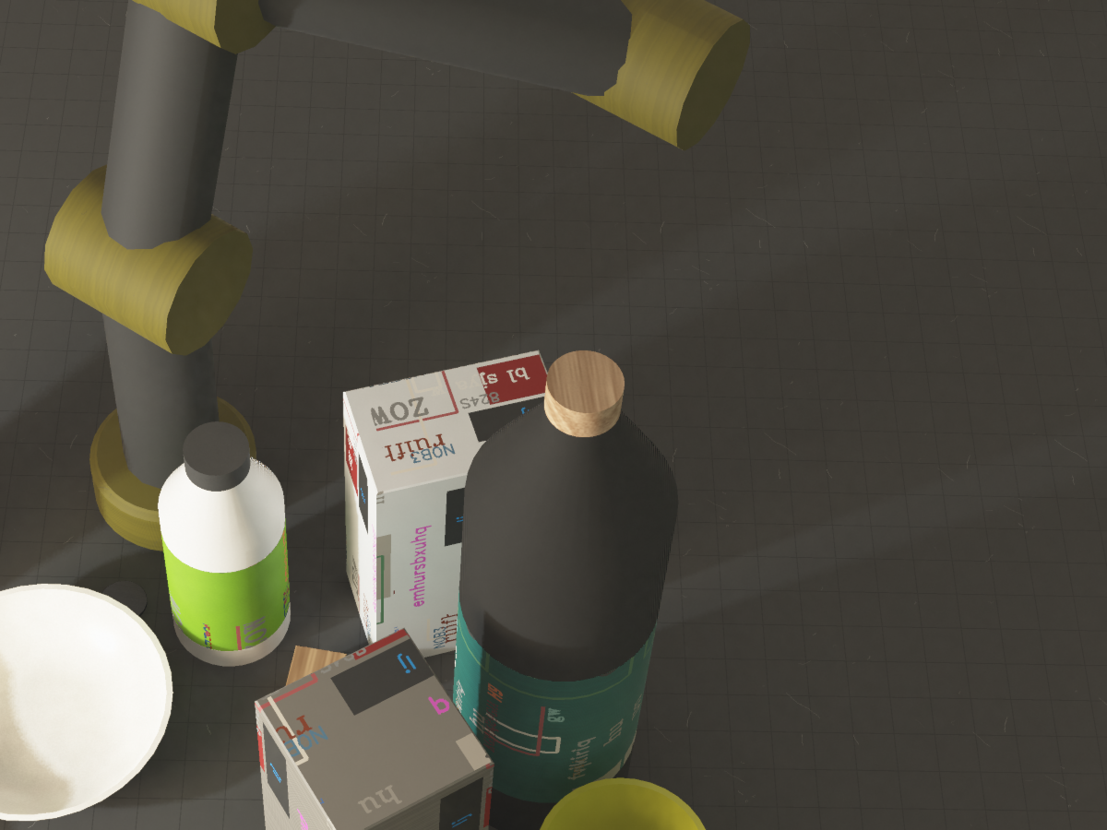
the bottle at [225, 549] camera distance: 42.9 in
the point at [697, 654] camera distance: 47.1 in
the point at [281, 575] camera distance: 45.0 in
